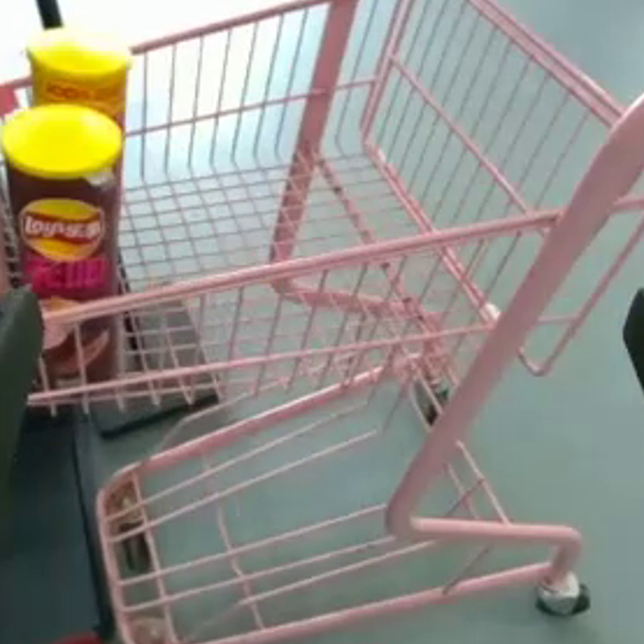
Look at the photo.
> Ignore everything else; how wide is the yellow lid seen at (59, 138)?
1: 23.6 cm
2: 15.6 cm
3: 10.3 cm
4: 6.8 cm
4: 6.8 cm
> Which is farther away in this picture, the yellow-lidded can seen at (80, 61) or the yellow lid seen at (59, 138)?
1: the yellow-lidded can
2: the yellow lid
1: the yellow-lidded can
